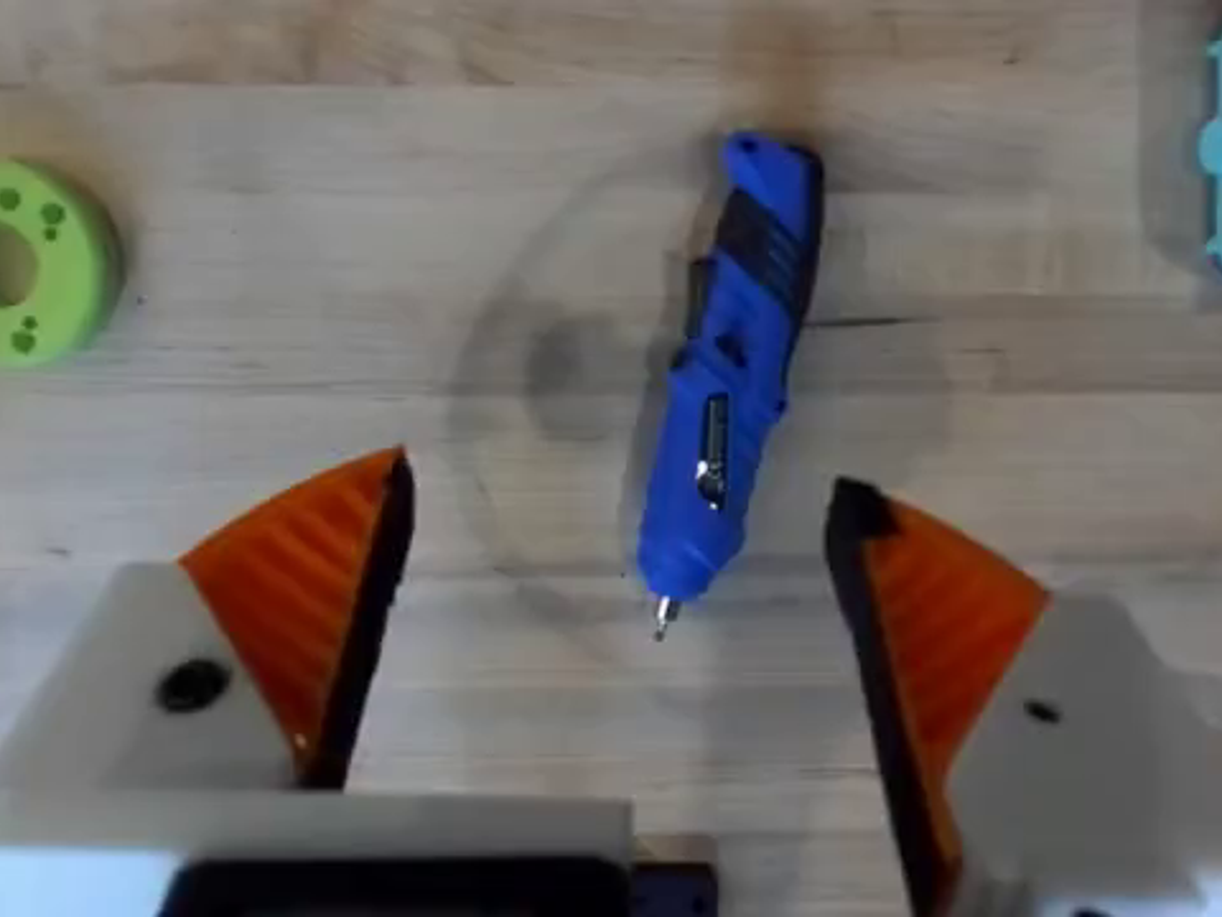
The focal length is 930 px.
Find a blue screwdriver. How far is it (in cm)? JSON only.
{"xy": [757, 268], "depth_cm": 38.8}
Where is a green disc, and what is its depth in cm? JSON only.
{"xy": [3, 245], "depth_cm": 41.2}
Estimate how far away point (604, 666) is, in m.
0.458
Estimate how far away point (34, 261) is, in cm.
41.3
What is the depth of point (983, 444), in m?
0.442
